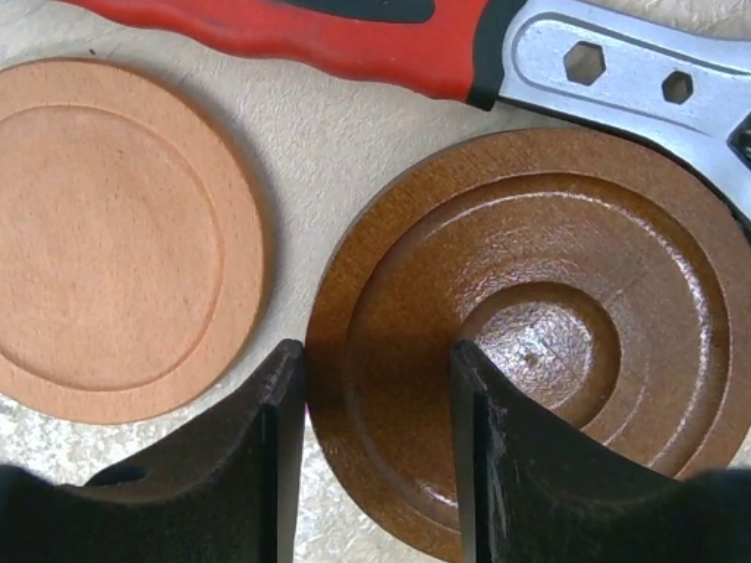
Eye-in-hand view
Would you say the claw sits to the right of the light tan round wooden coaster at (x=87, y=233)?
yes

Should the gripper move right or left so that it ends up closer to the reddish-brown ringed wooden coaster at (x=549, y=247)?
right

Quick check: if the gripper pushes 4 cm straight ahead, do the fingertips go beyond the light tan round wooden coaster at (x=87, y=233)?
yes

